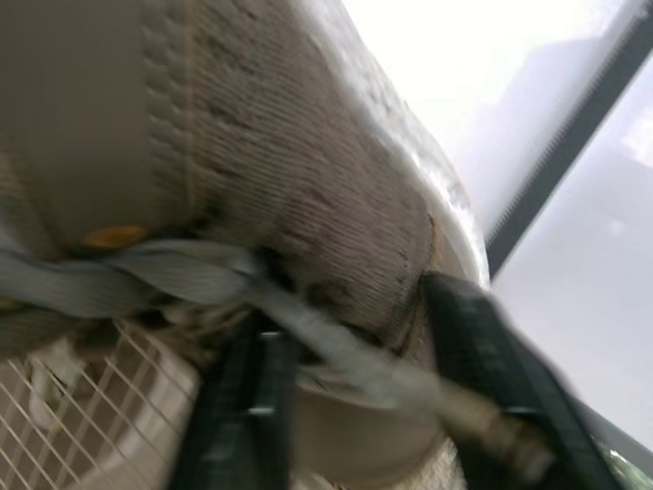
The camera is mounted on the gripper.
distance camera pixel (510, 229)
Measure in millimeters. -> About 659 mm from the camera.
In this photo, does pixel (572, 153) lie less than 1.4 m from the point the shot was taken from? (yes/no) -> yes
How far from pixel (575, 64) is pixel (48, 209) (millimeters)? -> approx 683 mm
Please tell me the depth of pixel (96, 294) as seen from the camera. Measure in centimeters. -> I'd say 6.5 cm.
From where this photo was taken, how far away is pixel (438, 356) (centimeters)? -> 8.1 cm, roughly.
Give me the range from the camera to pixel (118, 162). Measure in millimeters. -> The camera is 64 mm from pixel (118, 162).
